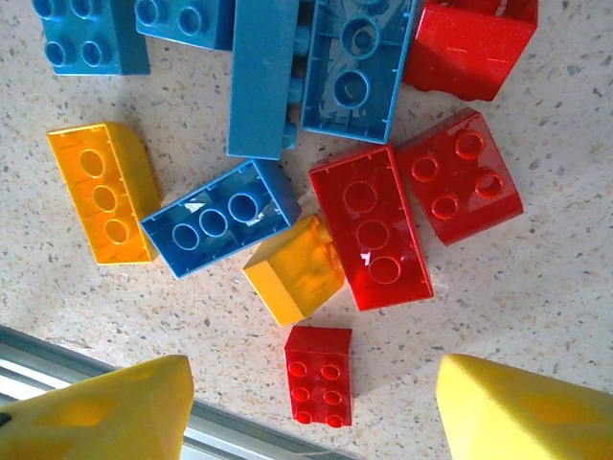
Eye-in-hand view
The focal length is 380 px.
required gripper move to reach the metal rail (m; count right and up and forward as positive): (-0.047, -0.168, +0.095)
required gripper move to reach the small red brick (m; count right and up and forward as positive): (+0.003, -0.071, +0.066)
